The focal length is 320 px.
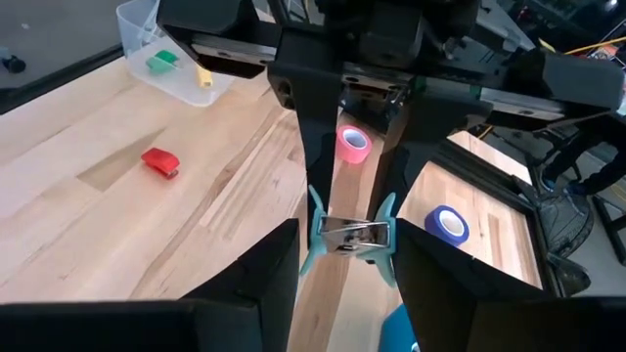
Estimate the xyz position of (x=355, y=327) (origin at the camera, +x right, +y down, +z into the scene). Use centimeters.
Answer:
(3.8, 15.9, 33.8)

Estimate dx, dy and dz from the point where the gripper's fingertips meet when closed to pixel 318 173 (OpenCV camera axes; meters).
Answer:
(-0.011, -0.020, 0.027)

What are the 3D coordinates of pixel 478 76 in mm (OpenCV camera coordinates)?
(67, -43, 134)

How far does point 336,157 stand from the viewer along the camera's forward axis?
19.49 inches

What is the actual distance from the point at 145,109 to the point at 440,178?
0.483 m

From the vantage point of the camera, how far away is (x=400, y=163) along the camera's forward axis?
13.6 centimetres

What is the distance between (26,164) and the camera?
0.998 feet

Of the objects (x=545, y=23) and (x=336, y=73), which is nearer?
(x=336, y=73)

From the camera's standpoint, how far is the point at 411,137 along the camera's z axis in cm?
13.4

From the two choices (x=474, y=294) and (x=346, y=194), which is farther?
(x=346, y=194)

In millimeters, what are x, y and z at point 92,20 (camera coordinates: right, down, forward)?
(-1239, -860, 1709)

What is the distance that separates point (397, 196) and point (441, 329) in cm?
7.2

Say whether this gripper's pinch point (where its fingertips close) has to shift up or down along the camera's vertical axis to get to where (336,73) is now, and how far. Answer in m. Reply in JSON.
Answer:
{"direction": "up", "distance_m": 0.061}

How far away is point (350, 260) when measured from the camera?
388mm

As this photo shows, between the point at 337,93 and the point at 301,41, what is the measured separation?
0.026 m

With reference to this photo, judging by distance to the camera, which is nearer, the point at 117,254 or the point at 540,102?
the point at 540,102

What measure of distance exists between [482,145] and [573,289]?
1.111 feet

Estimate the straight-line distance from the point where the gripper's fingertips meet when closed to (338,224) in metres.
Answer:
0.014

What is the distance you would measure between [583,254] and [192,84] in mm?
2871

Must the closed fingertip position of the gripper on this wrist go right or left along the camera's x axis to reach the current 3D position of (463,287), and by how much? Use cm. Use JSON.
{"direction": "right", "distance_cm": 1.8}

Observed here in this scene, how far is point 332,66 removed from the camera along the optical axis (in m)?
0.130

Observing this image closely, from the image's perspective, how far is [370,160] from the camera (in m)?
0.525

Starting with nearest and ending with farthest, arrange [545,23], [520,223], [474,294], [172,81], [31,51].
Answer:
[474,294], [172,81], [520,223], [31,51], [545,23]

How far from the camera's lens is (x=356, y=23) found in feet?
0.413

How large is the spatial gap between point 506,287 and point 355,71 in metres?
0.105

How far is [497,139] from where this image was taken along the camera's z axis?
110.38 inches

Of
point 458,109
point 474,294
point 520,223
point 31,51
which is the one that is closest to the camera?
point 474,294
